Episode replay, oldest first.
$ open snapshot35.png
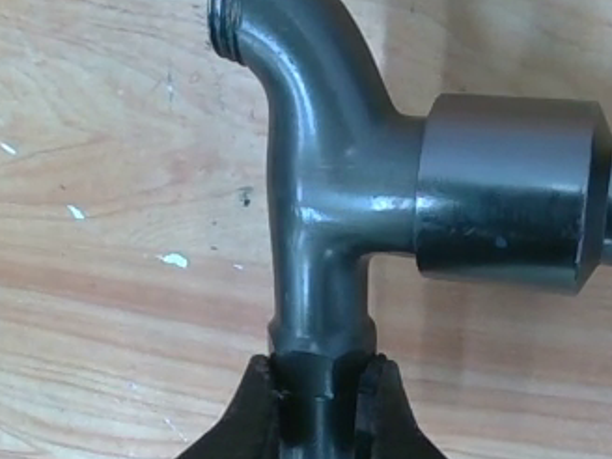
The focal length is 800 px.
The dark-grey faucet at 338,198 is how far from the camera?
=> 12.0 cm
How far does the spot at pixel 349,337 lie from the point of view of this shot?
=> 13.1 cm
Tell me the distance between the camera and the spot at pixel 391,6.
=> 15.3 cm
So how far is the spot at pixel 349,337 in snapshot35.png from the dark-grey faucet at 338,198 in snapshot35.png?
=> 2.5 cm
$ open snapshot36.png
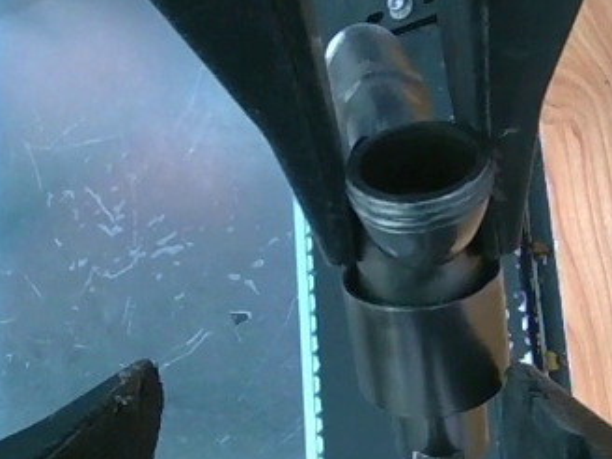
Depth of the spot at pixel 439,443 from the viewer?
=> 14.7 cm
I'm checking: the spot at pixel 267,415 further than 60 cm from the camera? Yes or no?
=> No
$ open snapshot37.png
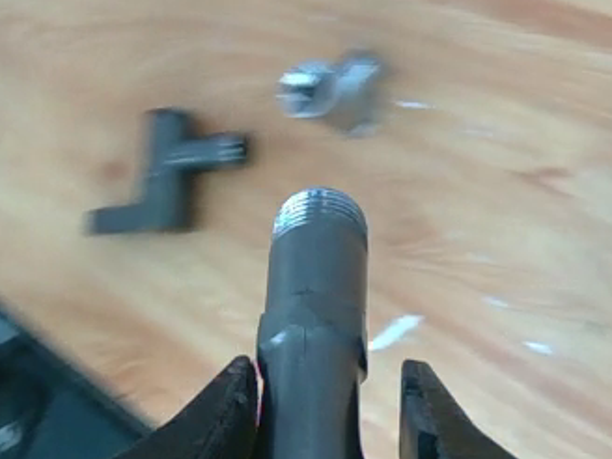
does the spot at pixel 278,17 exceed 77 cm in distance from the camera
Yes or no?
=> No
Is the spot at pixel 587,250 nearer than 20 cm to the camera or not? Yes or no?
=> No
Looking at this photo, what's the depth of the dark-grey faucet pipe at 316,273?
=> 14.5 cm
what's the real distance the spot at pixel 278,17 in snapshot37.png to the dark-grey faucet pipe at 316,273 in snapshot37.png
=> 30.6 cm
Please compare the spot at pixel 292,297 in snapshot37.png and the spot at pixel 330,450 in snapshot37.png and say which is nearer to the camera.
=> The spot at pixel 330,450 in snapshot37.png
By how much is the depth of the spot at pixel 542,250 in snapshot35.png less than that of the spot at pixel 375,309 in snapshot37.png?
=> 26.2 cm
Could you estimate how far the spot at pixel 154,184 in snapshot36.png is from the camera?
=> 53.0 cm
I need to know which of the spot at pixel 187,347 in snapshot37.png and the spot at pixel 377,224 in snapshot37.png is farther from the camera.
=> The spot at pixel 187,347 in snapshot37.png
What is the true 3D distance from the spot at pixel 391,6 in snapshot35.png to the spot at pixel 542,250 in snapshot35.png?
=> 6.4 cm
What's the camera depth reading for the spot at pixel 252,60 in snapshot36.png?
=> 9.6 cm
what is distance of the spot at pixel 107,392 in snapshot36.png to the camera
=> 12.6 cm
